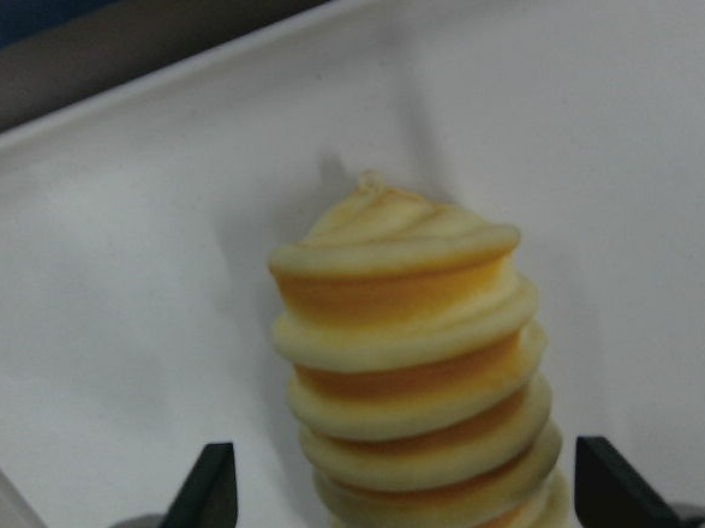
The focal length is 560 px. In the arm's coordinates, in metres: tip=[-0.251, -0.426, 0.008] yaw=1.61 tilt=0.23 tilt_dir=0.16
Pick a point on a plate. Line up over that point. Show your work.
Plate: pixel (554, 97)
Where the gripper would land: (401, 451)
Error right in the image ≈ 0.039 m
Error up in the image ≈ 0.097 m
Image right, in the arm's axes = (cos(yaw), sin(yaw)) = (cos(1.61), sin(1.61)) = (-0.039, 0.999)
Image up, in the arm's axes = (-sin(yaw), cos(yaw)) = (-0.999, -0.039)
Move = error right × image right + error up × image up = 0.039 × (-0.039, 0.999) + 0.097 × (-0.999, -0.039) = (-0.098, 0.035) m
Target = tip + move = (-0.251, -0.426) + (-0.098, 0.035) = (-0.349, -0.391) m
Distance to move = √((-0.098)² + 0.035²) = 0.104 m
Lined up already (within 0.02 m)? 0.104 ≥ 0.02, so no
